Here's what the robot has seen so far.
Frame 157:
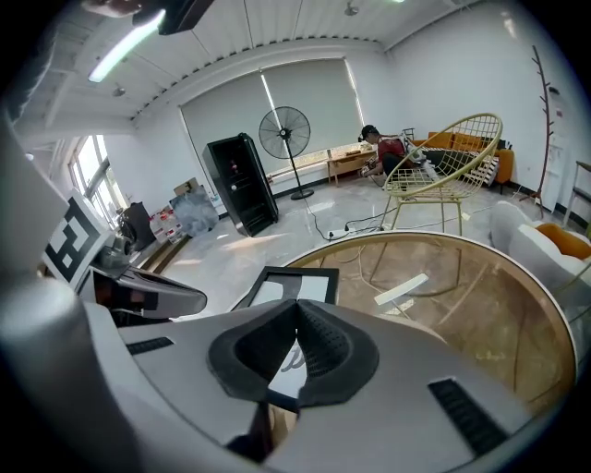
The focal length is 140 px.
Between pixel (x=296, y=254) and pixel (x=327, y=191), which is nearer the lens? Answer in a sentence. Of pixel (x=327, y=191) and pixel (x=296, y=254), nearest the camera position is pixel (x=296, y=254).
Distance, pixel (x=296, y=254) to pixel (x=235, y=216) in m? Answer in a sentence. The actual distance between pixel (x=296, y=254) and pixel (x=235, y=216) is close to 0.86 m.
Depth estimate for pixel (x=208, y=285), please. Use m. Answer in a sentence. From the look of it, pixel (x=208, y=285) is 1.02 m from the camera.
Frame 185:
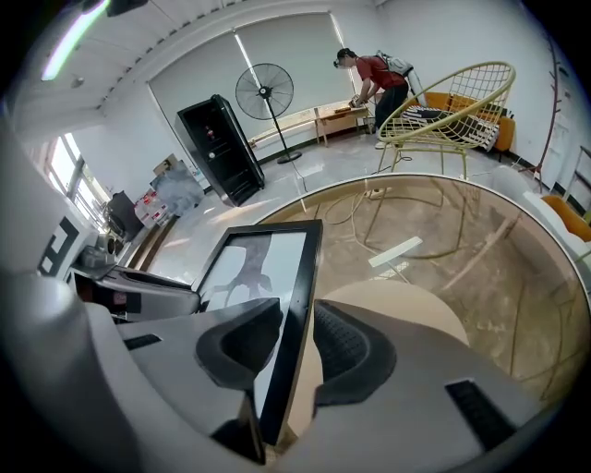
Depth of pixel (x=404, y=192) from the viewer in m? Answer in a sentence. In this image, the depth of pixel (x=404, y=192) is roughly 0.21 m.
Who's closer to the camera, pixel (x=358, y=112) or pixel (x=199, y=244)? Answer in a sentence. Of pixel (x=199, y=244) and pixel (x=358, y=112), the one nearer the lens is pixel (x=199, y=244).
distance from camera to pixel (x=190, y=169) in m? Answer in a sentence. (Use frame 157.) From where the picture was taken, pixel (x=190, y=169) is about 2.28 m away.
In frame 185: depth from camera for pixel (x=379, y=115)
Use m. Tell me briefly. The distance from the camera to pixel (x=379, y=115) is 1.09 m.
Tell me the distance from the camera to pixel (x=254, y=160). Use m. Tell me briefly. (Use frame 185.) The camera depth at pixel (x=254, y=160) is 1.53 m.
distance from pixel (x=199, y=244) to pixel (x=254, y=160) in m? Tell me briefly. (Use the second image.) The 3D distance between pixel (x=199, y=244) and pixel (x=254, y=160) comes to 1.12 m.
